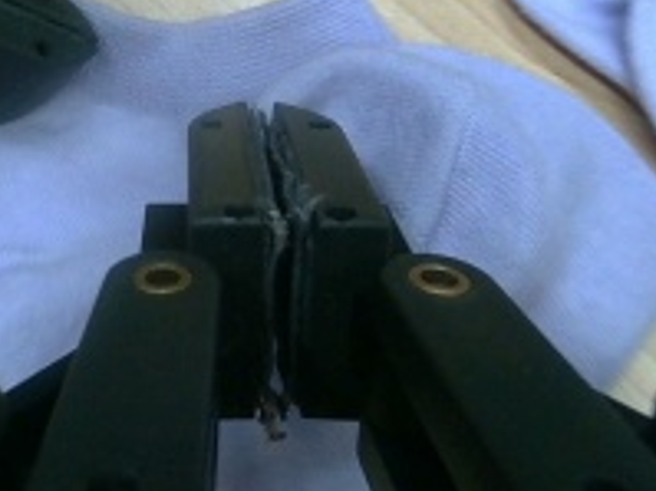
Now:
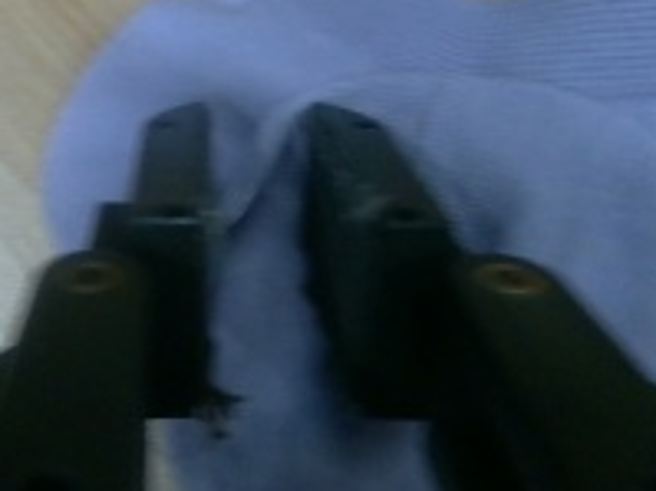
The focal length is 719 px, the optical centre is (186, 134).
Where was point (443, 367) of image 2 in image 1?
on the gripper
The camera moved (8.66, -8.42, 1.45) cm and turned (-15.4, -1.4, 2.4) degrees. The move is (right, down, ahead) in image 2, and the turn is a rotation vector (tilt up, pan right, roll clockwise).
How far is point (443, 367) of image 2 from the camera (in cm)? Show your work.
Same point in image 1: it moves with the camera, so can't triangulate
Estimated depth ≈ 7.1 cm
